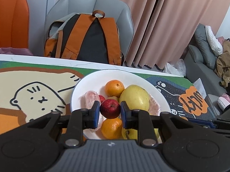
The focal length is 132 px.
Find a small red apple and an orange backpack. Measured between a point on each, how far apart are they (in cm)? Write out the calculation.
Small red apple: at (110, 108), depth ≈ 13.7 cm
Orange backpack: at (85, 38), depth ≈ 57.8 cm
Gap in the image plane ≈ 22.4 cm
Depth gap = 57.8 − 13.7 = 44.1 cm
Distance = √(gap in the image plane² + depth gap²) = √(22.4² + 44.1²) = 49.5 cm
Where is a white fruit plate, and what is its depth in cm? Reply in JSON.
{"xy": [92, 80], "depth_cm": 28.5}
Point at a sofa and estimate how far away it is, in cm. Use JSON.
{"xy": [205, 61], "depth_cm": 161.5}
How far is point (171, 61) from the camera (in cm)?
197.0
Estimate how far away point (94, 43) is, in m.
0.586
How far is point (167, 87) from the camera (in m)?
0.399
